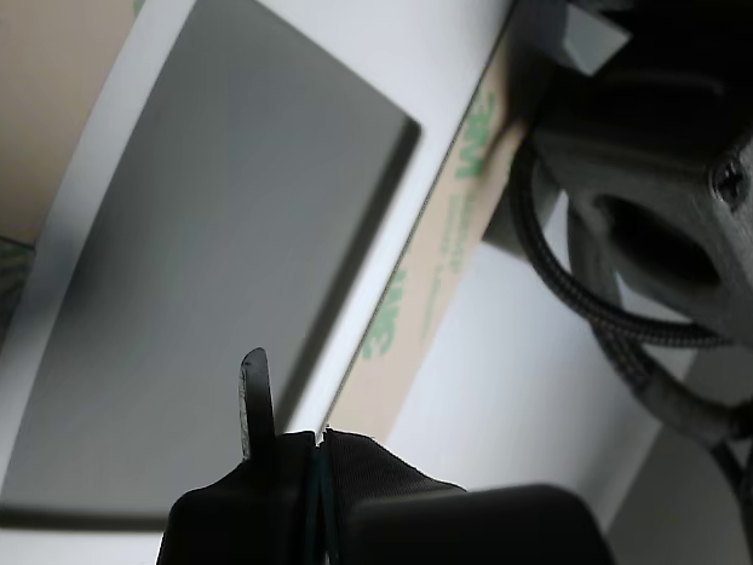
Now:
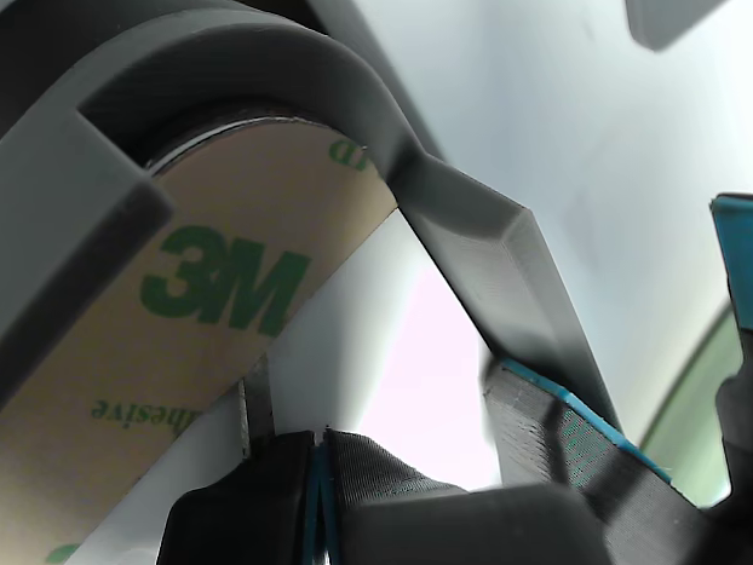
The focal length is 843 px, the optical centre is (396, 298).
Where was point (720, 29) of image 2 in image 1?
out of view
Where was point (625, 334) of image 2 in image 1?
out of view
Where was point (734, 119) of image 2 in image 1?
out of view
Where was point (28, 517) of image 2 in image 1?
out of view
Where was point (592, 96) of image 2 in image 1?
out of view
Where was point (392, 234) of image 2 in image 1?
out of view
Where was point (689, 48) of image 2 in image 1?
out of view
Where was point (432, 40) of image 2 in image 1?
out of view
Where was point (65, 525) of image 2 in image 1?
out of view
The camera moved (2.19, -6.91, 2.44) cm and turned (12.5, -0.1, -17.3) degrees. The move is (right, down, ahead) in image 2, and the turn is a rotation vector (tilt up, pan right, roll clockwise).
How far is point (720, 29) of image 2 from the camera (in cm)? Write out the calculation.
Same point in image 1: out of view, so can't triangulate
Estimated depth ≈ 34.8 cm
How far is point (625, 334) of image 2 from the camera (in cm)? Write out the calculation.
Same point in image 1: out of view, so can't triangulate
Estimated depth ≈ 42.7 cm
